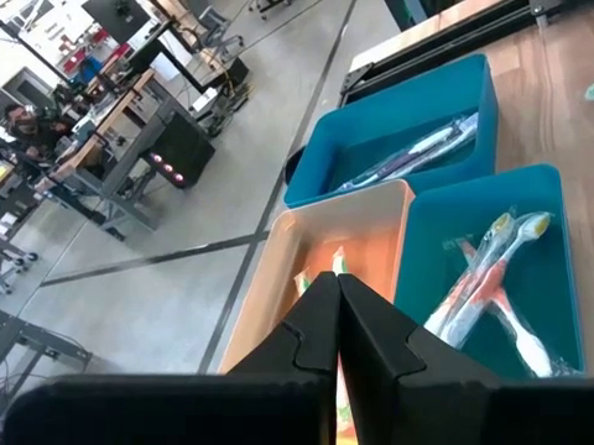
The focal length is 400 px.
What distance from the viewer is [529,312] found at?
31.2 cm

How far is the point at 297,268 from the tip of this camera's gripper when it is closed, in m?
0.417

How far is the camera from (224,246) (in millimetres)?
2547

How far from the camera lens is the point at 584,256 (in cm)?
31.6

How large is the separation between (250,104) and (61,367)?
9.079ft

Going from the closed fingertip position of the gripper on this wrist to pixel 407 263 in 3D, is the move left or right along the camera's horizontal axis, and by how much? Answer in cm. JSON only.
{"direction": "right", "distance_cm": 8.7}

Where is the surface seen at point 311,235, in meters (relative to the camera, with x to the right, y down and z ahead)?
(0.019, 0.017, 0.532)

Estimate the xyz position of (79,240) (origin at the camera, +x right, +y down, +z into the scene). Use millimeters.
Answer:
(-2541, 210, 4701)

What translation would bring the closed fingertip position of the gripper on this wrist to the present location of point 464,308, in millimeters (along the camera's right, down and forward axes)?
(111, 43, 182)

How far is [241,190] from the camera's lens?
2912 millimetres

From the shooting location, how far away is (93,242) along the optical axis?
14.144 feet

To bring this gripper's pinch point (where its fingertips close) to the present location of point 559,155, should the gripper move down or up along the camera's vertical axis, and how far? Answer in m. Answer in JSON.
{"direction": "up", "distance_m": 0.087}

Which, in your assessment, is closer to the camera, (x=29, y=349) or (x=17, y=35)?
(x=29, y=349)

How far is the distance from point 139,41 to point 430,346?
14.213ft

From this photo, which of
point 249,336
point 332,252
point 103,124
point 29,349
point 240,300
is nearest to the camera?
point 249,336

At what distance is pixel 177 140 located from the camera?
351.2 cm

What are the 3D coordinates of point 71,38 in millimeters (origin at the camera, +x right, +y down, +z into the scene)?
(-2474, -2015, 4400)

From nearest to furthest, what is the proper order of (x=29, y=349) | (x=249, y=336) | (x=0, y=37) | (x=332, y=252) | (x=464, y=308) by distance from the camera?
(x=464, y=308) < (x=249, y=336) < (x=332, y=252) < (x=29, y=349) < (x=0, y=37)

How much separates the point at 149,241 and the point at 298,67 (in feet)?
6.871

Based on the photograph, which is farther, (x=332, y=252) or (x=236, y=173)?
(x=236, y=173)

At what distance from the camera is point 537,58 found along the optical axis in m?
0.497

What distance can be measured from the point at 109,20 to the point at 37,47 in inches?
46.80

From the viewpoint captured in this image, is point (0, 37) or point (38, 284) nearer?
point (0, 37)

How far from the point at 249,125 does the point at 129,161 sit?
1.077 meters

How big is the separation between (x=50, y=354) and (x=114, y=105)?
198.9 cm

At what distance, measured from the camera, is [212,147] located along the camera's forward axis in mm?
3756

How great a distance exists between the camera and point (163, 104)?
3.599 meters
